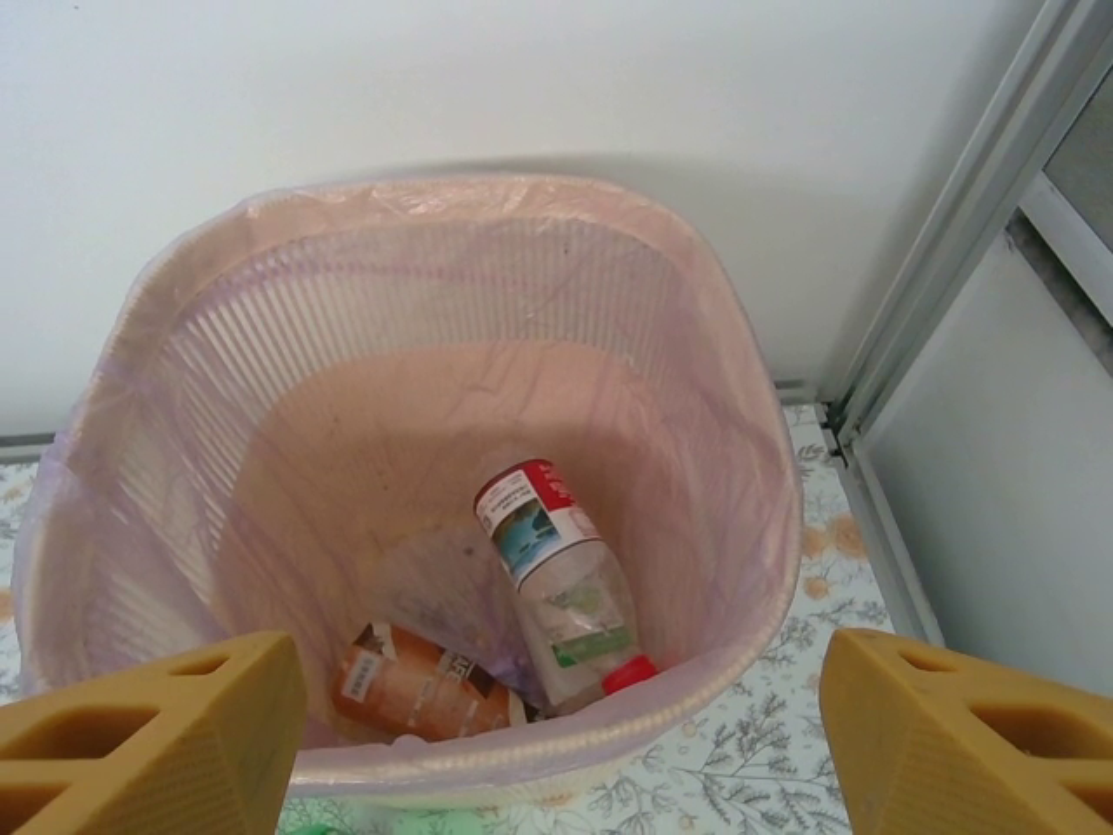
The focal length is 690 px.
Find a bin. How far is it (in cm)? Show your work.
Pixel: (105, 400)
Opposite edges: (35, 487), (799, 487)
Size in pixels = 799 - 35 = 764 px
Physical size ≈ 24.7 cm
Depth = focal length * physical size / size in pixels = 690 * 24.7 / 764 = 22.3 cm
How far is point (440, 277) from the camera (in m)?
0.35
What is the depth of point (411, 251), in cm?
33.9
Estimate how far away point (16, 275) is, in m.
0.49
